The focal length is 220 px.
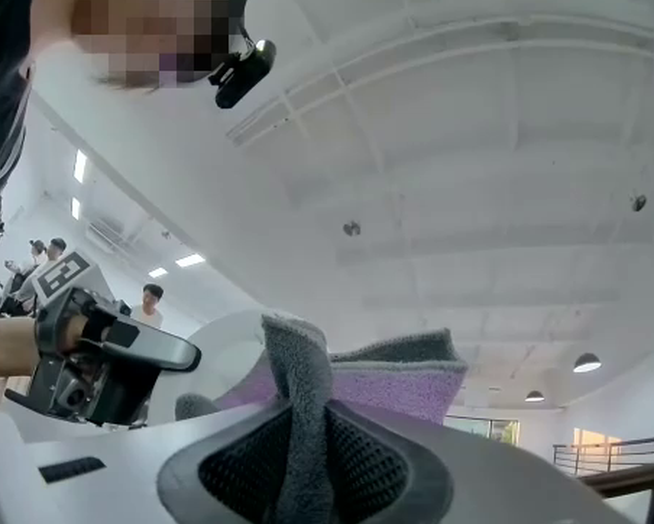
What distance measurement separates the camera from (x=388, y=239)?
138.03 inches

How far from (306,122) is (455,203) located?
2067mm

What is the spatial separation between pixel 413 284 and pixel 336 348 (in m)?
2.03

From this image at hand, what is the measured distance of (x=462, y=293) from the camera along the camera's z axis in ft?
12.84

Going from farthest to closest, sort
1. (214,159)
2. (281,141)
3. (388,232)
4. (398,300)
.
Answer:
(398,300) → (388,232) → (281,141) → (214,159)

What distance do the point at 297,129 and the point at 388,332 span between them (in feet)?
16.89

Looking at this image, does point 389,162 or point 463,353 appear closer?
point 389,162

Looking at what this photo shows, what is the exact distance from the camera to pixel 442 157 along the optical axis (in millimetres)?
2280

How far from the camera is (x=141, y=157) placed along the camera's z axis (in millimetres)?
1530

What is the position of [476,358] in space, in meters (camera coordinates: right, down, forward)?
(4.475, 2.669, 5.421)

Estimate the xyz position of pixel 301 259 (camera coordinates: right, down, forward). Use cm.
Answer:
(-39.5, -3.9, 341.7)

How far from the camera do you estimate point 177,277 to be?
219.80 inches

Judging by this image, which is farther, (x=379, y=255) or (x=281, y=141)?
(x=379, y=255)

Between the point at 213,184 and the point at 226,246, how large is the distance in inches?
27.47

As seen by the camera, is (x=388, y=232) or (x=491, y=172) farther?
(x=388, y=232)

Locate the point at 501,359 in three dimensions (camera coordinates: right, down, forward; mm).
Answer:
(5173, 2645, 5126)

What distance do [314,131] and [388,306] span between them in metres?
3.90

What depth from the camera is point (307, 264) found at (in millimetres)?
3532

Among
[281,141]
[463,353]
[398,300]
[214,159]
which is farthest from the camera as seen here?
[463,353]

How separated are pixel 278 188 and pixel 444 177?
83.79 inches

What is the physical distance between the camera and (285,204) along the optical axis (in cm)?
311.2

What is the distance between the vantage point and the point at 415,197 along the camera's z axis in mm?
2806

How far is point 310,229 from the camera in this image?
3574mm
